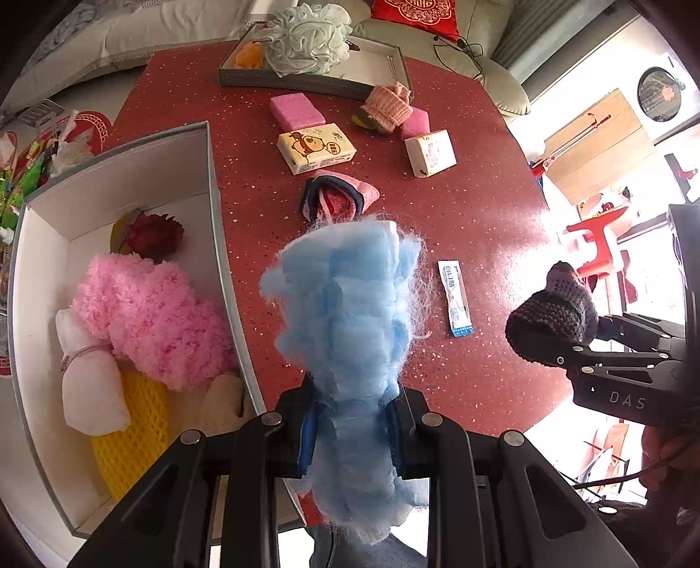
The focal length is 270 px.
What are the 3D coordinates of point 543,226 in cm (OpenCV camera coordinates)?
(36.0, -13.7, 40.2)

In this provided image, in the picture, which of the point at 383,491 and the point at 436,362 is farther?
the point at 436,362

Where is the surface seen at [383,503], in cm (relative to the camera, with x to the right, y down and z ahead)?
(1.2, 8.3, 8.5)

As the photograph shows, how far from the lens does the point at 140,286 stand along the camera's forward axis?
0.139 m

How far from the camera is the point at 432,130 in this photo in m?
0.359

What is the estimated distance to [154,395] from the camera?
6.26 inches

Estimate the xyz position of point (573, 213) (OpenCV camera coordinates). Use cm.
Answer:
(176.5, -68.6, 153.4)

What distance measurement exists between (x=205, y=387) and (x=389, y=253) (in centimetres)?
15.9

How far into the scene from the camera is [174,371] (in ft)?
0.468

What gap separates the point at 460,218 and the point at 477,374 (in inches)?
7.94

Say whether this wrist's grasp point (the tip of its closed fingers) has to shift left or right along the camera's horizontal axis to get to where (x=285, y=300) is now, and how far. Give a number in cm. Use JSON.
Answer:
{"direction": "left", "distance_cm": 2.3}

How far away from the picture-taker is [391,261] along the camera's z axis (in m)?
0.081

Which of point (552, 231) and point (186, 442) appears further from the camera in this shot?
point (552, 231)

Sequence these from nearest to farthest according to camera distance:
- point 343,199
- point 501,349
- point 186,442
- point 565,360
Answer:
point 186,442
point 565,360
point 343,199
point 501,349

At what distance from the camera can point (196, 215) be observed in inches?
8.90

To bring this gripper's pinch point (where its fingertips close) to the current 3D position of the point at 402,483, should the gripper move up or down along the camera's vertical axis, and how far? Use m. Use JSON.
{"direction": "down", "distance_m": 0.040}

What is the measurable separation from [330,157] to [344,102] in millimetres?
144

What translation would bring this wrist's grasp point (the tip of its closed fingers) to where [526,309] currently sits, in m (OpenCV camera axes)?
(0.121, -0.027, 0.028)

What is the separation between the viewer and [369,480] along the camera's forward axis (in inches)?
3.34

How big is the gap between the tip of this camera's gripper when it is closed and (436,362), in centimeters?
17.3

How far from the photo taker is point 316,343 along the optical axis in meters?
0.089

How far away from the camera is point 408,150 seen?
300 millimetres

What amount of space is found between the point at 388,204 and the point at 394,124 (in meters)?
0.127

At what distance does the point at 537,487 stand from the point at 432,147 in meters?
0.353

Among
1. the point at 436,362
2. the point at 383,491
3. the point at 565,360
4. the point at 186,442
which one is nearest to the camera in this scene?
the point at 186,442

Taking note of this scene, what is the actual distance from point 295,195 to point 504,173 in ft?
1.244

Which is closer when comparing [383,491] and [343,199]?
[383,491]
